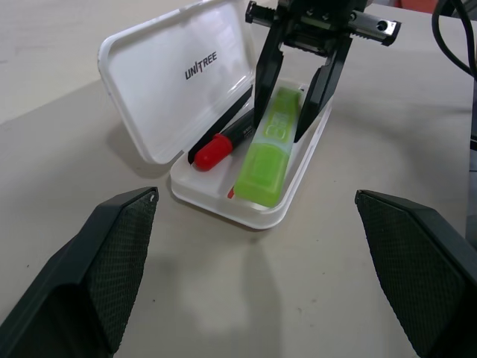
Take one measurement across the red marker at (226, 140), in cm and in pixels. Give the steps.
Physical span: about 1.4 cm
Opposite edges: (220, 132), (233, 148)
Apparent span = sqrt((233 - 220)^2 + (148 - 132)^2) = 21 px
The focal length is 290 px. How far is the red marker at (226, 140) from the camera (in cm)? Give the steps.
Distance = focal length * physical span / apparent span = 290 * 1.4 / 21 = 19.3 cm
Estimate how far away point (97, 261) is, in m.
0.06
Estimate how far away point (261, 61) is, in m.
0.20
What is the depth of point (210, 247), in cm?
16.5
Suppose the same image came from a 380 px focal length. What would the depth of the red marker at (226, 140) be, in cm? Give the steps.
Distance = focal length * physical span / apparent span = 380 * 1.4 / 21 = 25.3 cm
